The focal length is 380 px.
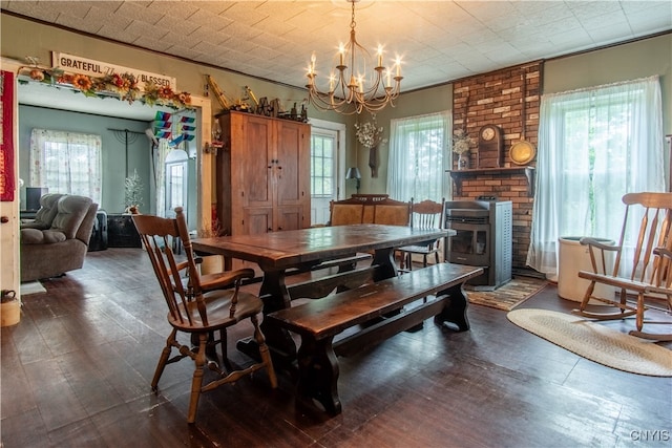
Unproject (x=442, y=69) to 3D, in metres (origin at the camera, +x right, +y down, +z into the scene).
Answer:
(1.37, -1.99, 4.84)

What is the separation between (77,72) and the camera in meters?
3.59

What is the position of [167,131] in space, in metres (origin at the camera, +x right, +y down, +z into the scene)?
(-3.33, -1.83, 7.43)

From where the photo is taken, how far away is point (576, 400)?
6.33 feet

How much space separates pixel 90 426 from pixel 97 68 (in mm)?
3416

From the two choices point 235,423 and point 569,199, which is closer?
point 235,423

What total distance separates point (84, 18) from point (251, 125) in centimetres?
188

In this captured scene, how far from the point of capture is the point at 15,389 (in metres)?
2.01

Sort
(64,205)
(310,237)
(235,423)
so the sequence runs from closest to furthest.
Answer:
(235,423) < (310,237) < (64,205)

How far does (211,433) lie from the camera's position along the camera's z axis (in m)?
1.66

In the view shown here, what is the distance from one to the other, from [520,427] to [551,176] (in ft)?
11.8

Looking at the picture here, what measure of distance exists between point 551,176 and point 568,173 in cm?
17

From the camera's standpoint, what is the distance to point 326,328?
1.74 meters

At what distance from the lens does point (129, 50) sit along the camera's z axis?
13.0 ft

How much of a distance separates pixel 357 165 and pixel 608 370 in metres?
4.89

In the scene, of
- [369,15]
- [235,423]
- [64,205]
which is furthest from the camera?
[64,205]

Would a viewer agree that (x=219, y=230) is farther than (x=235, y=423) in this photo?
Yes

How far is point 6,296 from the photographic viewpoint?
9.93 ft

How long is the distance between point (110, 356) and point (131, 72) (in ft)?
9.68

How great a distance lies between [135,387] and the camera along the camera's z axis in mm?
2041

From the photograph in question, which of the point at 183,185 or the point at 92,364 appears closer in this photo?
the point at 92,364

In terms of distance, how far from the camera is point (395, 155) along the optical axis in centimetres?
597

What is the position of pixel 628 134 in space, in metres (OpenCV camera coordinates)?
(3.06, -0.93, 3.93)
